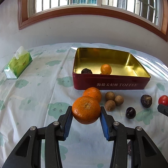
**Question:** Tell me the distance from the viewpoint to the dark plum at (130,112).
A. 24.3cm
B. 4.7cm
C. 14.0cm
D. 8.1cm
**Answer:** C

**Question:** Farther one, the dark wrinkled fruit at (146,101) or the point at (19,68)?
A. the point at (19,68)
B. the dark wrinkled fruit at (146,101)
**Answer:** A

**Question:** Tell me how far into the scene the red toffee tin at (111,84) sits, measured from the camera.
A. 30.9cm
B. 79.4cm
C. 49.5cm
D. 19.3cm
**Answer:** D

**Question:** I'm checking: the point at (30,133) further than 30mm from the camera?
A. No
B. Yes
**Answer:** B

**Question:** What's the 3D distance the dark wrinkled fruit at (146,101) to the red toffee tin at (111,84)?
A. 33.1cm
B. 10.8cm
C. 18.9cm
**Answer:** B

